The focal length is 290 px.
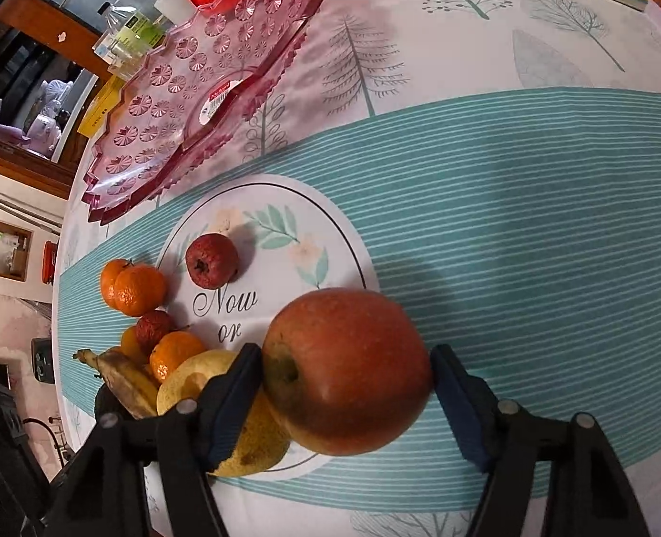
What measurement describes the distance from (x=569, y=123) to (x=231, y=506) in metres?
0.341

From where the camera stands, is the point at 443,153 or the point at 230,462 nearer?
the point at 230,462

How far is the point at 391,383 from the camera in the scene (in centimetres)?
8.5

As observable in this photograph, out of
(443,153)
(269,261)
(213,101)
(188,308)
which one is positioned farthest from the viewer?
(213,101)

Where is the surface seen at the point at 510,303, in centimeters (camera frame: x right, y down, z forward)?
(8.3, 1.6, 11.5)

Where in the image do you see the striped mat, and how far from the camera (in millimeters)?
(536,229), 115 millimeters

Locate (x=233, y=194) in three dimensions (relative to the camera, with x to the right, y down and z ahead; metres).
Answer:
(-0.070, -0.053, 0.196)

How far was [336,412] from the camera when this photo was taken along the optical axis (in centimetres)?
8.3

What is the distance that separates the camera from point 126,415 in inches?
6.11

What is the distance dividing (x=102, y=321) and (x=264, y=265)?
25.3cm

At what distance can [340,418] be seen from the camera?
0.083 meters

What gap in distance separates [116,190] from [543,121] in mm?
314

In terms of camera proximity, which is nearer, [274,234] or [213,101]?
[274,234]

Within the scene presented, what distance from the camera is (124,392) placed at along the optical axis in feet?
0.435

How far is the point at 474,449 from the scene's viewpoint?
0.062 metres

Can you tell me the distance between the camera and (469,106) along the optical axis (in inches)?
5.45

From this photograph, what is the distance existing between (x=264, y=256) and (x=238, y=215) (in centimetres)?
4.0

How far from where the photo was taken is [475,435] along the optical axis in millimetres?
63
